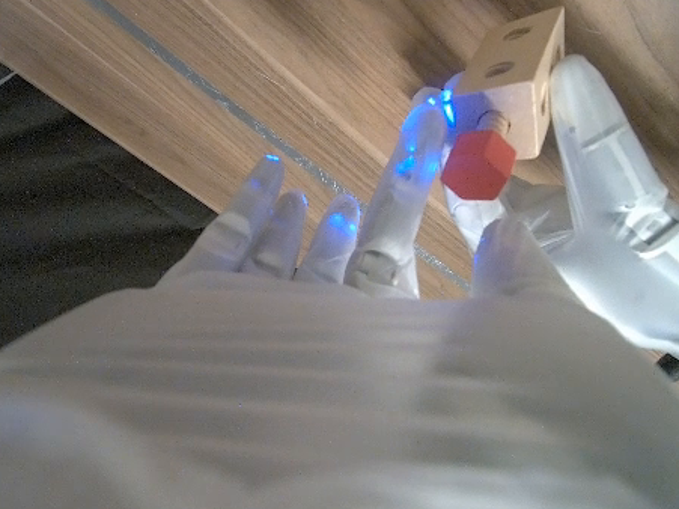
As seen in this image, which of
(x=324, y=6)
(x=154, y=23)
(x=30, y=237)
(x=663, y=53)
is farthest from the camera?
(x=30, y=237)

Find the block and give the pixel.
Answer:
(518, 70)

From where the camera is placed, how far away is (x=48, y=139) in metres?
0.49

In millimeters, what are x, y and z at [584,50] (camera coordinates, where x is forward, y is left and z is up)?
(225, -156, 121)

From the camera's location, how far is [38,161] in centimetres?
48.3

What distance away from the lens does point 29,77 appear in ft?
1.58

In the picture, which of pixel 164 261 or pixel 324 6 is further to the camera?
pixel 164 261

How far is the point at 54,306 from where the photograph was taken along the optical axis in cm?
45.5

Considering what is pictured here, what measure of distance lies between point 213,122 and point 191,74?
0.06m

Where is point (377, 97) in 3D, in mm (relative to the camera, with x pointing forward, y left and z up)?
(303, -33, 130)

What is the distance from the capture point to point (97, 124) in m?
0.51

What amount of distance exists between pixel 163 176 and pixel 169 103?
0.603 ft

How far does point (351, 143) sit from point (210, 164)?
240mm

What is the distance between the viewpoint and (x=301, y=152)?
0.39 m

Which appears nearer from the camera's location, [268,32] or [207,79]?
[268,32]

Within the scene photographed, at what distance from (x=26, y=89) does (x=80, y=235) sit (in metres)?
0.23

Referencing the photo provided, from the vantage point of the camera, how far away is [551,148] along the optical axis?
0.28 meters

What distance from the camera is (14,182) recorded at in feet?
1.52
